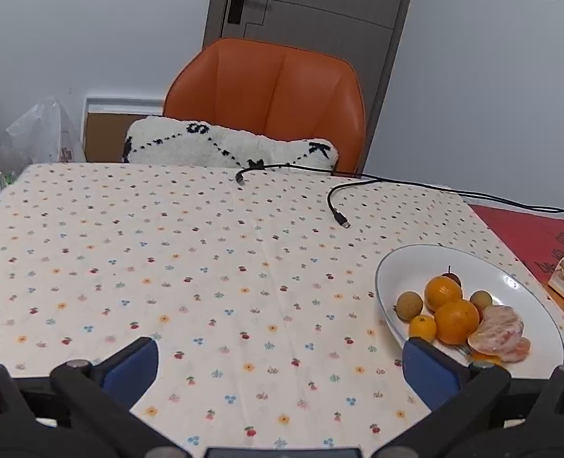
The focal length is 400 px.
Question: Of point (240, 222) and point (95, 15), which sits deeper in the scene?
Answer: Point (95, 15).

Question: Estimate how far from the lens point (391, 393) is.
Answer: 27.5 cm.

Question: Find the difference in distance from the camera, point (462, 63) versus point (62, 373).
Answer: 118.1 cm.

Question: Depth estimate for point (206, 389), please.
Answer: 25.2 cm.

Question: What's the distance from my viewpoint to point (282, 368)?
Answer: 28.1 cm.

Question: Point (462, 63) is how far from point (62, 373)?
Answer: 152.6 cm.

